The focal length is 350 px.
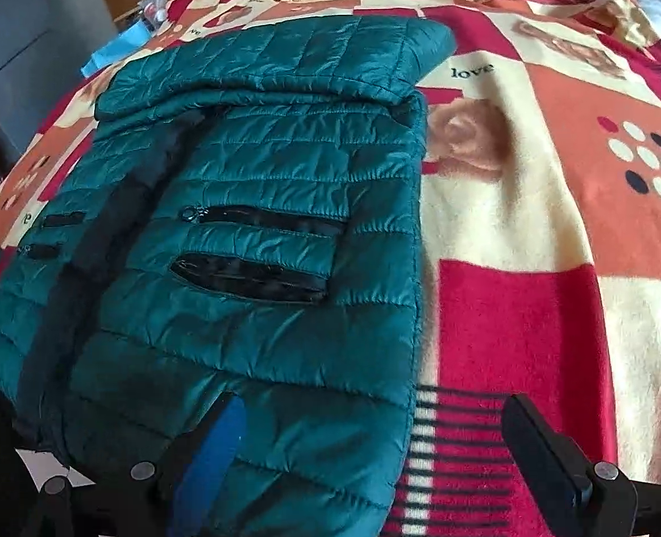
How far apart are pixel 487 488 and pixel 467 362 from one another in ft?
0.23

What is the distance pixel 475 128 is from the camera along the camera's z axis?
290 millimetres

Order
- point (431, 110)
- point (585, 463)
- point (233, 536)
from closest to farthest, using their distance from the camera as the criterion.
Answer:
1. point (585, 463)
2. point (233, 536)
3. point (431, 110)

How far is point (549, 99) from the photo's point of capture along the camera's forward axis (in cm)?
31.3

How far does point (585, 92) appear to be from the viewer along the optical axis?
1.068ft

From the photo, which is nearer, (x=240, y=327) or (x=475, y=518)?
(x=475, y=518)

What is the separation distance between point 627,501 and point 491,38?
0.58 metres

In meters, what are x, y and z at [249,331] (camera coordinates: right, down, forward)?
(-0.043, 0.033, 0.180)

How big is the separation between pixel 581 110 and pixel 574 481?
1.358 feet

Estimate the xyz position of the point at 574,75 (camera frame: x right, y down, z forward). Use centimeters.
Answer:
(33.3, -29.0, 35.3)

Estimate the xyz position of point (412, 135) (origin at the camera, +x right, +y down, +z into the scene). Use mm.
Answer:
(63, -107, 260)

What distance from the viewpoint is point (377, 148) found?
0.827 feet

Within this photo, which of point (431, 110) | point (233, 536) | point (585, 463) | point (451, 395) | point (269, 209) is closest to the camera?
point (585, 463)

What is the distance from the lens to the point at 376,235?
0.20 meters

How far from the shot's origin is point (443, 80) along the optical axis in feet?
1.18

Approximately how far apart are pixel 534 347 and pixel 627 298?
0.286 ft

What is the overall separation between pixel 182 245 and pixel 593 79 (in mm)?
555

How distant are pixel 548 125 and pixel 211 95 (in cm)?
34.8

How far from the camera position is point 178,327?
0.19 meters

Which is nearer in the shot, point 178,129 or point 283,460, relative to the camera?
point 283,460

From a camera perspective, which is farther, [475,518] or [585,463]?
[475,518]

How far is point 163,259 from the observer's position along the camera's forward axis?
8.84 inches

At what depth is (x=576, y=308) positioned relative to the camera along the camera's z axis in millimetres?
172
